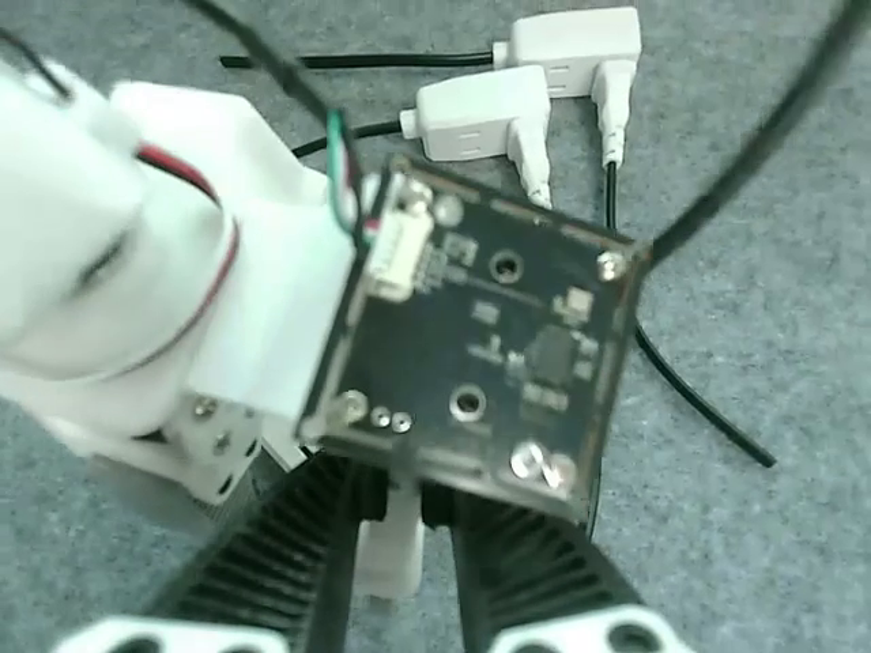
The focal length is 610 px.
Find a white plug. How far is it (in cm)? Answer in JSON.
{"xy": [485, 114], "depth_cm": 22.3}
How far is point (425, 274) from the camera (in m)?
0.081
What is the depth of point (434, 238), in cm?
8.2
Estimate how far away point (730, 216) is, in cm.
22.9
